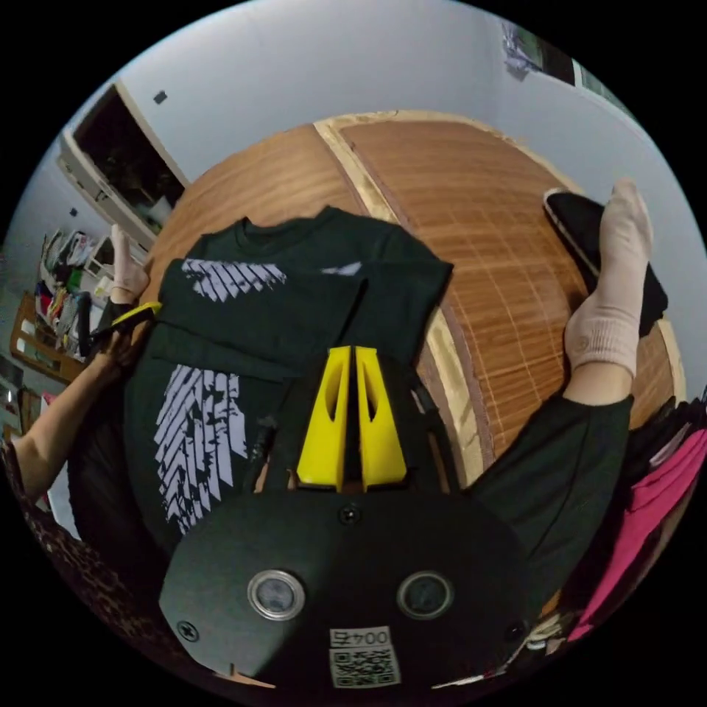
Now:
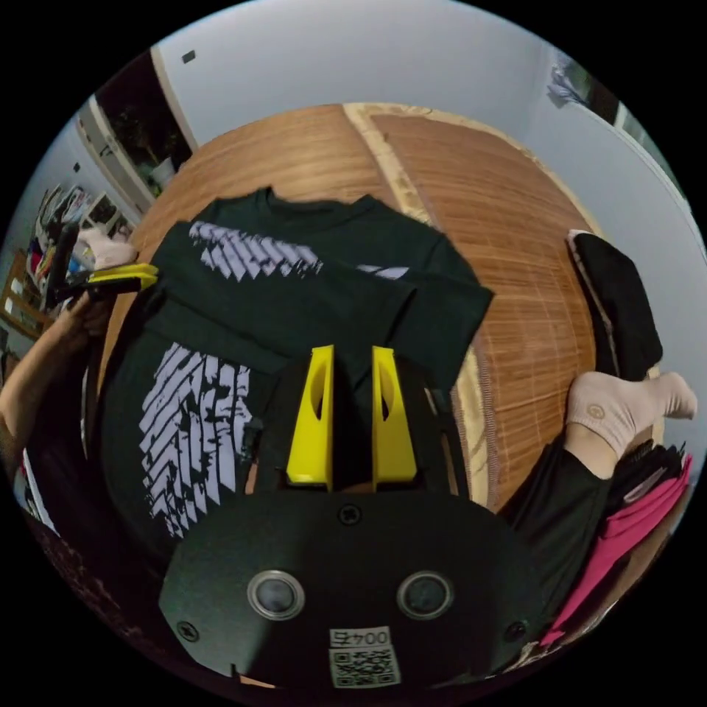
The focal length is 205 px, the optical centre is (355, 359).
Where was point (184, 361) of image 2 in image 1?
[187, 376]
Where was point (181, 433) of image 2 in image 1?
[187, 439]
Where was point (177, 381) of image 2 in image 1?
[183, 395]
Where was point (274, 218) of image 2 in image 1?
[251, 244]
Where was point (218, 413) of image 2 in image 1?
[216, 415]
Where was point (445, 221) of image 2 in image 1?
[409, 210]
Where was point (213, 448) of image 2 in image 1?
[213, 447]
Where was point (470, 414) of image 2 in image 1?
[450, 383]
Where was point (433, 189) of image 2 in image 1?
[393, 185]
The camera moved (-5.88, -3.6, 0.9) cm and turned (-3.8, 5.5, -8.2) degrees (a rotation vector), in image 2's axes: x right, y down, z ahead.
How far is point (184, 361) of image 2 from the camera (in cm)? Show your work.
In image 1: (187, 376)
Lens distortion: too large to triangulate
Depth by eye ≈ 25.6 cm
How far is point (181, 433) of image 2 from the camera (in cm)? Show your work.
In image 1: (187, 439)
Lens distortion: too large to triangulate
Depth by eye ≈ 23.1 cm
